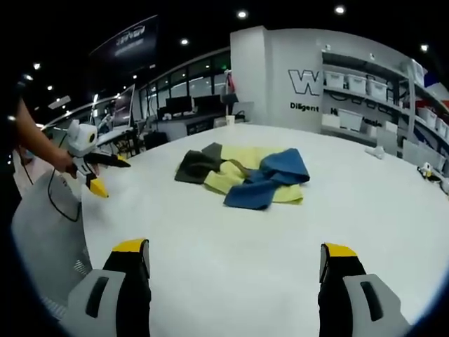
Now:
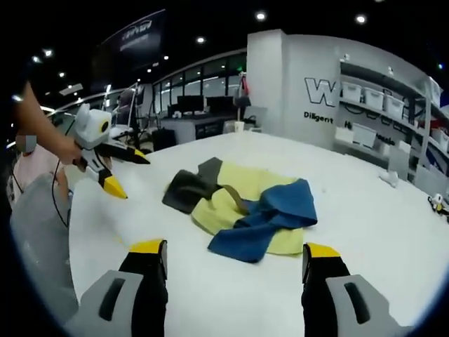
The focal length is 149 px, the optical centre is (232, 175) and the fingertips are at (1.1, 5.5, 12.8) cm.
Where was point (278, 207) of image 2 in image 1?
[275, 168]
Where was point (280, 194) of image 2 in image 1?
[275, 159]
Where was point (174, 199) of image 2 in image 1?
[186, 175]
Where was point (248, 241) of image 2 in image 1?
[256, 194]
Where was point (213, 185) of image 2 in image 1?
[219, 160]
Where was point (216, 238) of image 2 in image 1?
[229, 194]
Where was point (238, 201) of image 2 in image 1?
[241, 169]
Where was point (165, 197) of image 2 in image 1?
[177, 175]
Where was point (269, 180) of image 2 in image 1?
[264, 152]
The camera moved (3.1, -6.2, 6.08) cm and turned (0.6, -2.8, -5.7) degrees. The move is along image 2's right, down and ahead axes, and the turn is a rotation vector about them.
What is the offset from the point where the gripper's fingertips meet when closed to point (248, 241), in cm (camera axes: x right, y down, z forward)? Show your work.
Same point in image 1: (256, 194)
Lens distortion: too large to triangulate
Depth by eye ~ 22.6 cm
Right of the camera ~ 2.7 cm
Down from the camera ~ 10.8 cm
From the fingertips = (right, down, depth) - fingertips = (2.7, 10.8, 22.6) - (1.1, 5.5, 12.8) = (1.6, 5.3, 9.8) cm
Between the fingers? no
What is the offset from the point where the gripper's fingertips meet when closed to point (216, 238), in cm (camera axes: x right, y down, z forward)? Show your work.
Same point in image 1: (229, 194)
Lens distortion: too large to triangulate
Depth by eye ~ 22.2 cm
Right of the camera ~ -2.6 cm
Down from the camera ~ 10.0 cm
From the fingertips = (right, down, depth) - fingertips = (-2.6, 10.0, 22.2) - (1.1, 5.5, 12.8) = (-3.7, 4.5, 9.4) cm
Between the fingers? no
